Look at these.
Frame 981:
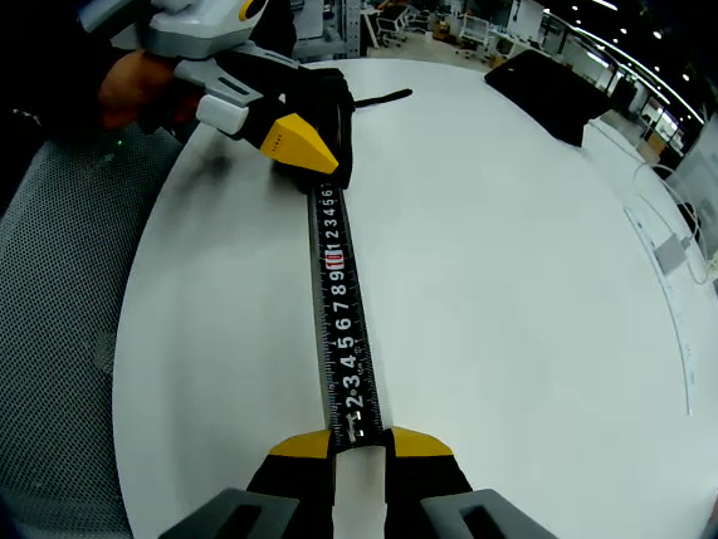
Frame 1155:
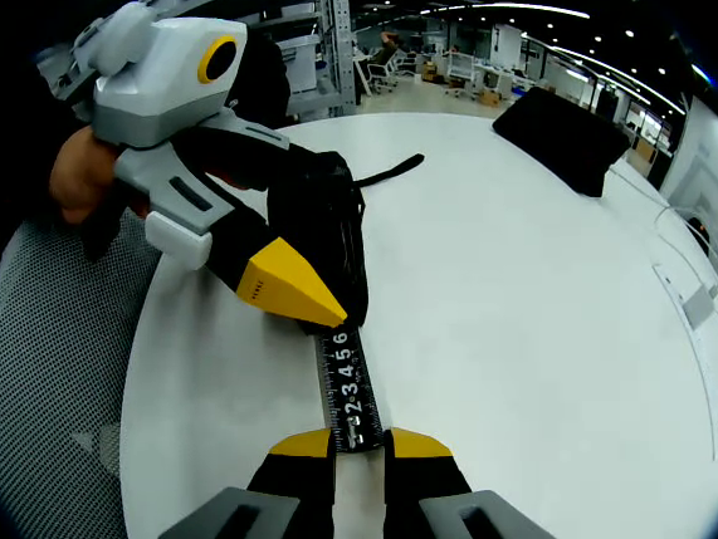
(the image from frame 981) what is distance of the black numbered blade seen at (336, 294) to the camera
0.127 m from the camera.

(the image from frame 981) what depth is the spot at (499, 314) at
It's 0.144 m away.

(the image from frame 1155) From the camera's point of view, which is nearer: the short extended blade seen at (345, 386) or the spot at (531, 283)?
The nearer one is the short extended blade seen at (345, 386).

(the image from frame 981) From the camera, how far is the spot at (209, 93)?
Approximately 0.118 m.

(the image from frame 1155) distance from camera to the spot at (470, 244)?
It's roughly 0.193 m from the lens.

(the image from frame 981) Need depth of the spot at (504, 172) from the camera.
0.207 m, roughly.

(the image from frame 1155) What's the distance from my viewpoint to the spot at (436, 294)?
It's about 0.168 m away.

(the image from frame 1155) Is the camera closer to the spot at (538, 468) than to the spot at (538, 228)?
Yes.

